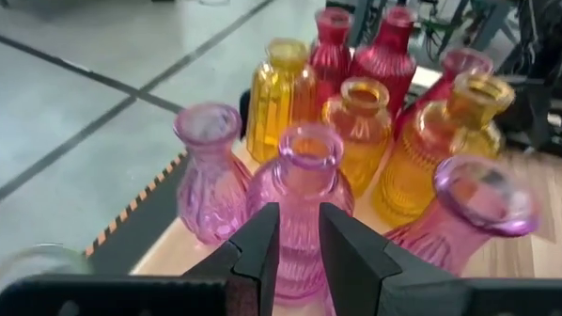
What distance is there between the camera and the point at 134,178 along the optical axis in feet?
5.072

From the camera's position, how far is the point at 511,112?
1.326 ft

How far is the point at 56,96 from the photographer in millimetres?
1974

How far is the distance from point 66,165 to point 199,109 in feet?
5.799

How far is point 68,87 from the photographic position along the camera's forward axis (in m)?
2.040

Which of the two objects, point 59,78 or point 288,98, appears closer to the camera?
point 288,98

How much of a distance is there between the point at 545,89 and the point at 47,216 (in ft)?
5.687

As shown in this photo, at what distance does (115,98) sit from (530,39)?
7.014 feet

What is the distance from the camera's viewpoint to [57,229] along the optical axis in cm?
131.6

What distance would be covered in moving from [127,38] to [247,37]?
1.021 m

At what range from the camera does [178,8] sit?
3.022m

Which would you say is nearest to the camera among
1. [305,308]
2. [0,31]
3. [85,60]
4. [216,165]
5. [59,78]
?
[216,165]

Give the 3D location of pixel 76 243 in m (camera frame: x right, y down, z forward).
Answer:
(-0.881, 0.366, 1.276)

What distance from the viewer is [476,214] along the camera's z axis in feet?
0.323

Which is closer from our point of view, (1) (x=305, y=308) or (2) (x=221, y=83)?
(1) (x=305, y=308)

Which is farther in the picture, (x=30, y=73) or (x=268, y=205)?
(x=30, y=73)

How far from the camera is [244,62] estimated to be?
242.0 centimetres

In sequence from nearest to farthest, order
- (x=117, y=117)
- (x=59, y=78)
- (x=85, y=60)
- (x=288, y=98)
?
(x=288, y=98)
(x=117, y=117)
(x=59, y=78)
(x=85, y=60)

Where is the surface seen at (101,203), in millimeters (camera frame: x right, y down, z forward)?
(-861, 218, 1427)

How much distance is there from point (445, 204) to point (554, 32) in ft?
1.655

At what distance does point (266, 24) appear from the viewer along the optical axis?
2904mm

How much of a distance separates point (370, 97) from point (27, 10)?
376.7cm

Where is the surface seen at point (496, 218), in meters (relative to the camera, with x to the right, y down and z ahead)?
(0.069, 0.020, 0.098)
